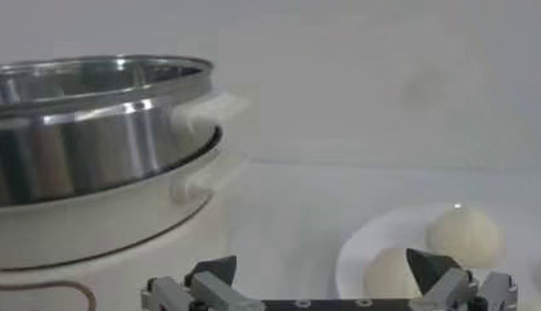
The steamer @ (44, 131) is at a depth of 0.309 meters.
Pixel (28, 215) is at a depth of 0.323 meters.
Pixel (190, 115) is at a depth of 0.361 meters.
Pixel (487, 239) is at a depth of 0.461 meters.
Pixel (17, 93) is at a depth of 0.529 meters.
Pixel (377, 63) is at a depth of 0.689 meters.
